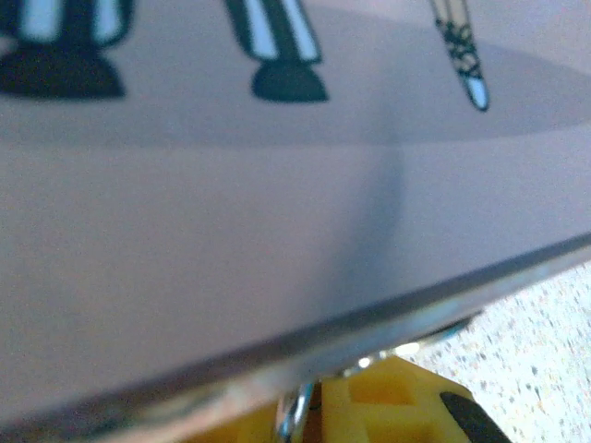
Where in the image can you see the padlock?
(297, 410)

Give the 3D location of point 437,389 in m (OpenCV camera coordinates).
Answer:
(0.025, 0.030, 0.063)

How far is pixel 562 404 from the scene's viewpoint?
0.173 m

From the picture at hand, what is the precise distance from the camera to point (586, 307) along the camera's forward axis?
0.202 m

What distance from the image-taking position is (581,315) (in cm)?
19.8

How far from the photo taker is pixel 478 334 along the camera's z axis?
6.11 inches

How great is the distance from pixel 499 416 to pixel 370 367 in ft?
0.396

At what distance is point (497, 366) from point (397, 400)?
121mm

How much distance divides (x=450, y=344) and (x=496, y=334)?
0.031 m

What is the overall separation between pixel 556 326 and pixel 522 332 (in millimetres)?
31

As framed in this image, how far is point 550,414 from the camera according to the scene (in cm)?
16.7

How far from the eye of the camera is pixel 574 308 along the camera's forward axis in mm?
196

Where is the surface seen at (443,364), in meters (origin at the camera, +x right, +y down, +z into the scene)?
(0.059, 0.057, 0.142)

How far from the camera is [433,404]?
2.32 inches

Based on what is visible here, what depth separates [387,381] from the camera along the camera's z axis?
0.069 m
